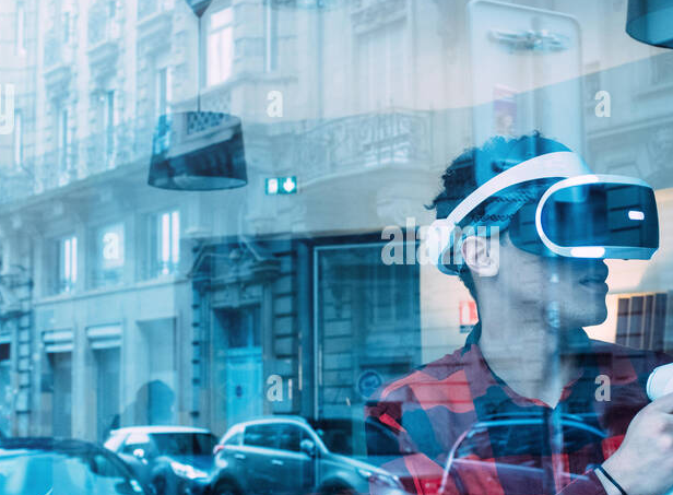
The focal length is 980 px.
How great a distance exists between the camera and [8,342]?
198 cm

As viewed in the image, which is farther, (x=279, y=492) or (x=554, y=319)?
(x=279, y=492)

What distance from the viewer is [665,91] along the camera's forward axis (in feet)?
9.35

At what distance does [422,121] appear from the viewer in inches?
94.8

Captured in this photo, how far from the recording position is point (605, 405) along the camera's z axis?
1328mm

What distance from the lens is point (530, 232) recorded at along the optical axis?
54.7 inches

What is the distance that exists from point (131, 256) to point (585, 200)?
1.20 m

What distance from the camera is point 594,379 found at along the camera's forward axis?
1.36 m

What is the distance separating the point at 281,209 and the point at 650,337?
44.4 inches

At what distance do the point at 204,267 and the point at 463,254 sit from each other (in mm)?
1040

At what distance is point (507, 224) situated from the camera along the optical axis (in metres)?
1.40

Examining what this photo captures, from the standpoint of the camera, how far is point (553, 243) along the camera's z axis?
54.4 inches

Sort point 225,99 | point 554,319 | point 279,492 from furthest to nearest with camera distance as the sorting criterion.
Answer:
point 279,492 → point 225,99 → point 554,319

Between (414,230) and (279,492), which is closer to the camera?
(414,230)

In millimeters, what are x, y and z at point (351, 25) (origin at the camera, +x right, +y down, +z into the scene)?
(44, -602, 2710)

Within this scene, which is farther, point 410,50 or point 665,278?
point 410,50

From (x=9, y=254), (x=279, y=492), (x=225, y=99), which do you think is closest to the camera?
(x=9, y=254)

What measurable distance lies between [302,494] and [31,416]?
1.16 meters

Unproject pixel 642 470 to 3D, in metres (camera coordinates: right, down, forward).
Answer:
(0.36, 0.26, 1.10)

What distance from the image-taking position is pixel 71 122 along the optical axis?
227 centimetres

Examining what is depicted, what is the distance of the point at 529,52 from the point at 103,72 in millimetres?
971

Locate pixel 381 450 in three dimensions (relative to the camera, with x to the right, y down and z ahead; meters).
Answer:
(0.07, 0.30, 1.45)

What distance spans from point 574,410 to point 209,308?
1.21 meters
